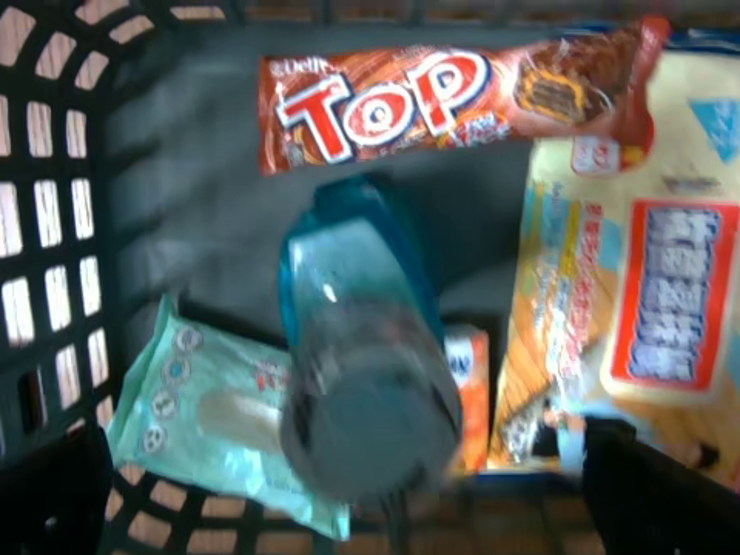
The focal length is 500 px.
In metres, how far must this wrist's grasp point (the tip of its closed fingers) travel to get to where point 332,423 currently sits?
0.017

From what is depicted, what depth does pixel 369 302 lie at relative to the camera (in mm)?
106

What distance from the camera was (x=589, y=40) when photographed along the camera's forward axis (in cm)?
21.2

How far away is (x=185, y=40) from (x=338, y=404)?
0.679ft

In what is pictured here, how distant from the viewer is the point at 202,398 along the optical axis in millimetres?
224

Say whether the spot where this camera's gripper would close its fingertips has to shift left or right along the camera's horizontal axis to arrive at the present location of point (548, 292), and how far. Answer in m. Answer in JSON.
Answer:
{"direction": "right", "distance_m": 0.090}

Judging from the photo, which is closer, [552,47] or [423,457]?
[423,457]

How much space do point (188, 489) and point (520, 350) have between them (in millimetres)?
184

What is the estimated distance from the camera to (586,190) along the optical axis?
235mm

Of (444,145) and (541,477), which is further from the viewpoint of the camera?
(541,477)

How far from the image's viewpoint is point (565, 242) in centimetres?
23.8

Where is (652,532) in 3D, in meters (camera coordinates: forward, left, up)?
(0.078, -0.043, -0.039)

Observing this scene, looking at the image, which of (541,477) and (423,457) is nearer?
(423,457)

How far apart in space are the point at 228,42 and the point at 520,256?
0.170m

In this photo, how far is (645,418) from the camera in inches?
9.39

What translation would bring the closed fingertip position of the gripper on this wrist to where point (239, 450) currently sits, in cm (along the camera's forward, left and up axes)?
(12.6, 5.3, -4.4)

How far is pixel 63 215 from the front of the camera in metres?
0.204

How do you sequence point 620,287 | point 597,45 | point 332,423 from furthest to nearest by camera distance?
point 620,287, point 597,45, point 332,423

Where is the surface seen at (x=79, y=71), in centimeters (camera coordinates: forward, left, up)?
(19.8, 11.9, 8.4)

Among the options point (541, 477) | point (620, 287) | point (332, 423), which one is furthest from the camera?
point (541, 477)

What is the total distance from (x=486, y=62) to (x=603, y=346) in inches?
5.43

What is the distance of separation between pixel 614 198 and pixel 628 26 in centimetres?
7.1

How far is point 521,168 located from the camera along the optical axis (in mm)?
245

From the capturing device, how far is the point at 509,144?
0.242 m

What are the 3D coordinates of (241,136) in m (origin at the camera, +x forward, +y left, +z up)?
(0.237, 0.062, 0.068)

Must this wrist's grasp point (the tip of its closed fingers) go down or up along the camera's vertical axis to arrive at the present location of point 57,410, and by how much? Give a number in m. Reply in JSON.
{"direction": "down", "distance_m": 0.022}

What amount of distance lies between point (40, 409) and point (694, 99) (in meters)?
0.306
